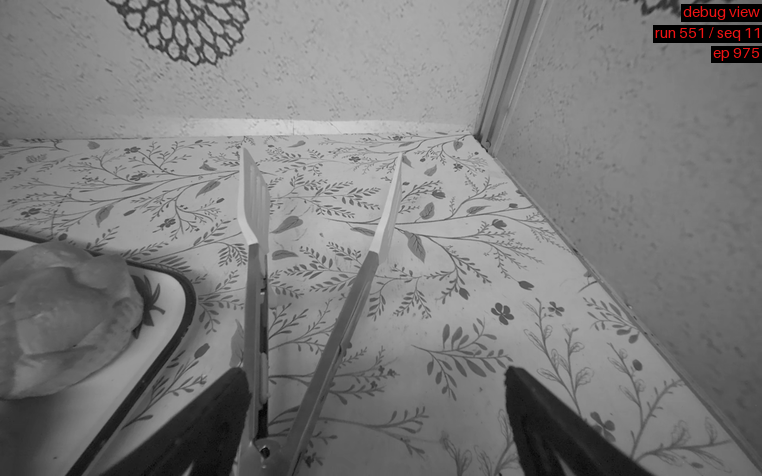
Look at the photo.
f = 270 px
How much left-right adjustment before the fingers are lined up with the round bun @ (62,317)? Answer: left: 16.7 cm
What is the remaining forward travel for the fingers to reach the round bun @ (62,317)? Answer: 4.7 cm
